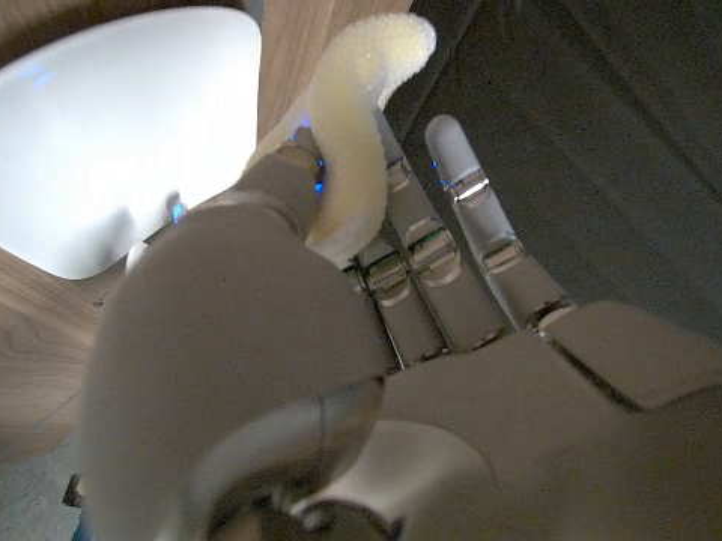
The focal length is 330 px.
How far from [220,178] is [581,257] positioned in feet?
1.746

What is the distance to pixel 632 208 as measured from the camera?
42.1cm

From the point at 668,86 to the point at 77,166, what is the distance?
21.30 inches

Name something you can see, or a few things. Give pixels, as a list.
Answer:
- yellow sponge [351,143]

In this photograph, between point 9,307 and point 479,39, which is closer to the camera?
point 9,307

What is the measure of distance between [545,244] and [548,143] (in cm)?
16.3

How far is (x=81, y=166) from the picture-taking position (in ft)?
0.842

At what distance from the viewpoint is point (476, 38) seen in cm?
43.2

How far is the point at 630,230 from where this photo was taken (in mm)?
439

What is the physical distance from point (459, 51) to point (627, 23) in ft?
0.633

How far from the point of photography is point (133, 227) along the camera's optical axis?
351mm

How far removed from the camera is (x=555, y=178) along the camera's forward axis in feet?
1.530

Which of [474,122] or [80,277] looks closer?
[80,277]

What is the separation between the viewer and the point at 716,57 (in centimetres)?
29.9

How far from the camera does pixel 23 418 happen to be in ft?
1.674

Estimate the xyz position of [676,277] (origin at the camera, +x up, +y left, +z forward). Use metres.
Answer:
(-0.009, -0.442, 0.435)

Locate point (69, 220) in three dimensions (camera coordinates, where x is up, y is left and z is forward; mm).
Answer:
(36, 229, 286)

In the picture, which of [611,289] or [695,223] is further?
[611,289]
